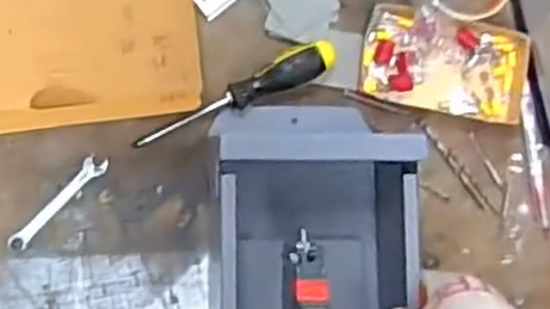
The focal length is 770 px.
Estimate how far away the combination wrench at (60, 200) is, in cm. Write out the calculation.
Edge pixels: (11, 250), (104, 158)
True span across the line of sight ~ 11.5 cm
Apparent span = sqrt((104 - 11)**2 + (250 - 158)**2) = 131 px
Depth = focal length * true span / apparent span = 770 * 11.5 / 131 = 67.6 cm
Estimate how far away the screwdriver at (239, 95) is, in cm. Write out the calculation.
Edge pixels: (134, 141), (336, 60)
True span across the line of sight ~ 19.2 cm
Apparent span = sqrt((336 - 134)**2 + (141 - 60)**2) = 218 px
Depth = focal length * true span / apparent span = 770 * 19.2 / 218 = 67.8 cm
